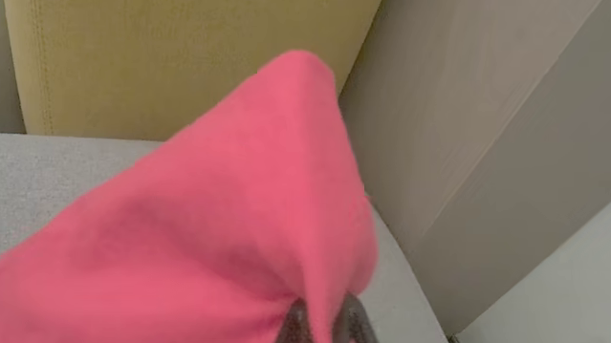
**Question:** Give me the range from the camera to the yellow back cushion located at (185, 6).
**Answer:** Around 39 cm.

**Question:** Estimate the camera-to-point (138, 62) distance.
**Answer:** Around 41 cm.

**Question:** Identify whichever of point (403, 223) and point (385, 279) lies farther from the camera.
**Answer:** Point (403, 223).

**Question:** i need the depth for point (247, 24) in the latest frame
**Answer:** Around 42 cm.

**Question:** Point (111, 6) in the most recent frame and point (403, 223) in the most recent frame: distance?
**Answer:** Around 31 cm.

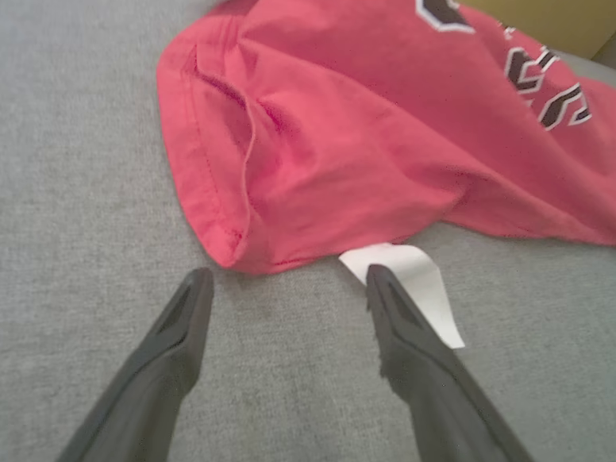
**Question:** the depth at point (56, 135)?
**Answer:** Around 16 cm.

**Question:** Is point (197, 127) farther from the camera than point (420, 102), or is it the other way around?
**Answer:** Point (420, 102).

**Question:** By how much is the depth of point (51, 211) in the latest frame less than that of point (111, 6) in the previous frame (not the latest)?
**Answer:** 24 cm.

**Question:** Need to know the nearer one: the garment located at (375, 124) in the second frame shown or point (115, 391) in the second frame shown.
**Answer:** Point (115, 391) in the second frame shown.

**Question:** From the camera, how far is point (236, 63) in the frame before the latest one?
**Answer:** Around 44 cm.

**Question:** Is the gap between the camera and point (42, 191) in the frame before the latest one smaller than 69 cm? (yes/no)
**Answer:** Yes.

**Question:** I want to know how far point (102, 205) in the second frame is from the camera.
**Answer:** Around 15 cm.

